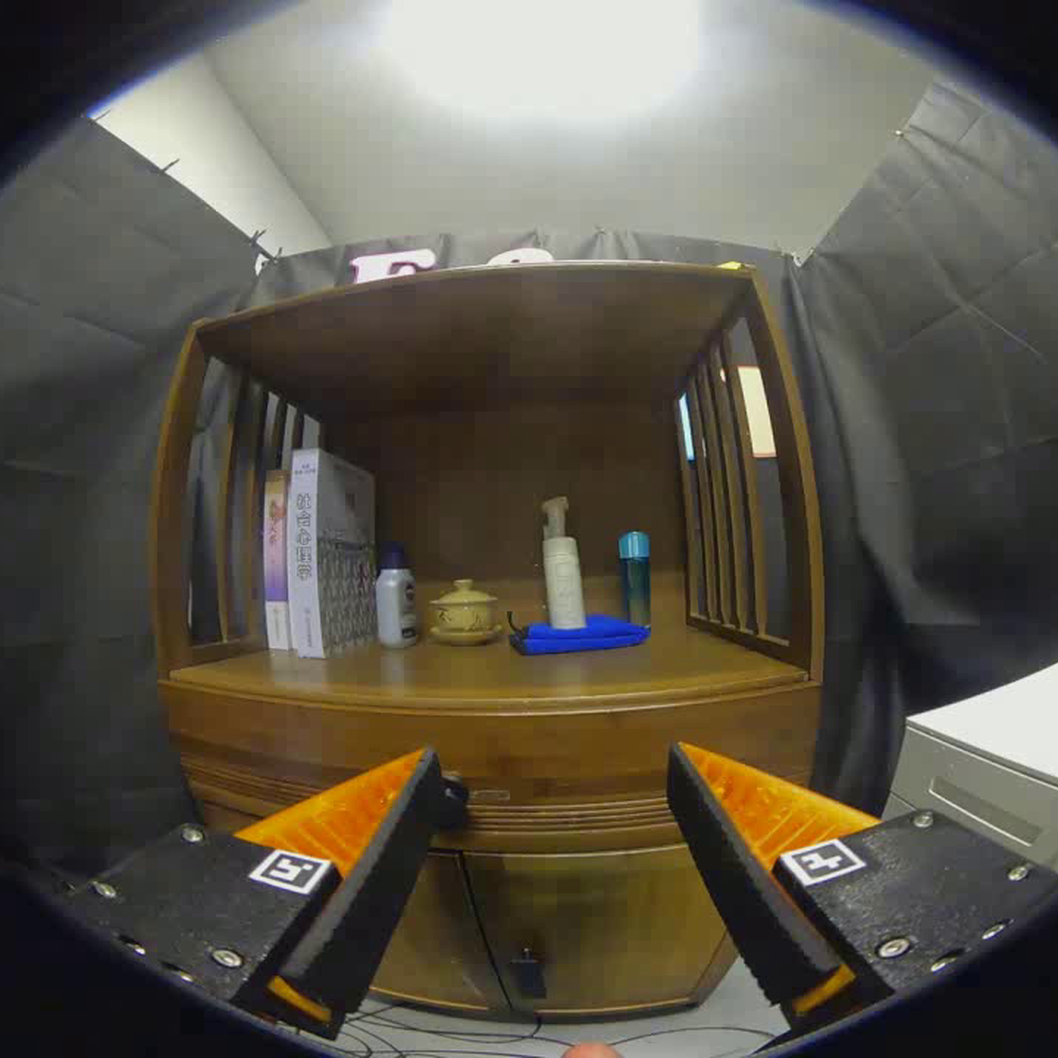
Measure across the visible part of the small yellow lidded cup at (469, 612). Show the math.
Physical span ≈ 8.7 cm
Edges: (428, 612), (501, 612)
Span in the image = 501 − 428 = 73 px
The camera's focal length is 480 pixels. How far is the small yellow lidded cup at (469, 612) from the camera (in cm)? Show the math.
Distance from the camera = focal length × physical span / span in the image = 480 × 8.7 / 73 = 57.2 cm
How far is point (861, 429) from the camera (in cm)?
103.6
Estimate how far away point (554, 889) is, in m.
0.287
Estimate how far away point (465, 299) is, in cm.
38.3
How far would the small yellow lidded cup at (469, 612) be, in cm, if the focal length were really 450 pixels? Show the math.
Distance from the camera = focal length × physical span / span in the image = 450 × 8.7 / 73 = 53.6 cm
